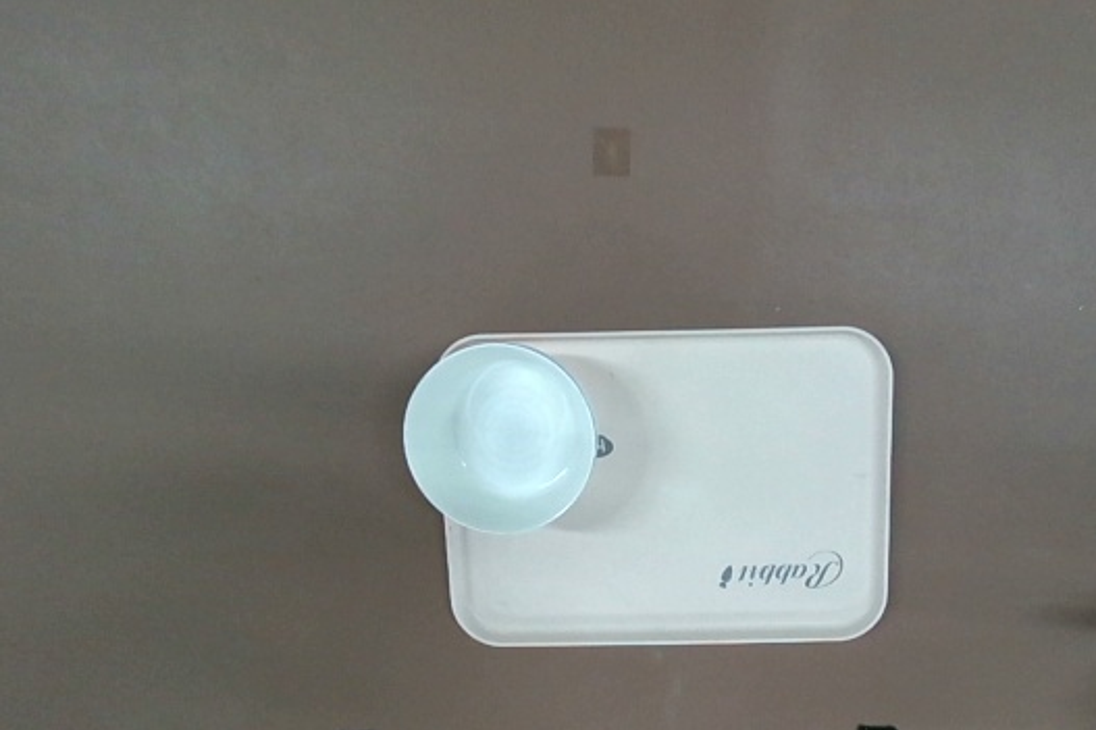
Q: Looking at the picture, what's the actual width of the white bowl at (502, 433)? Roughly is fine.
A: 12 cm
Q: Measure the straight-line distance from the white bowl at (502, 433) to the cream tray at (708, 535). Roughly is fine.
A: 16 cm
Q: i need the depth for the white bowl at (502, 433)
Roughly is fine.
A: 54 cm
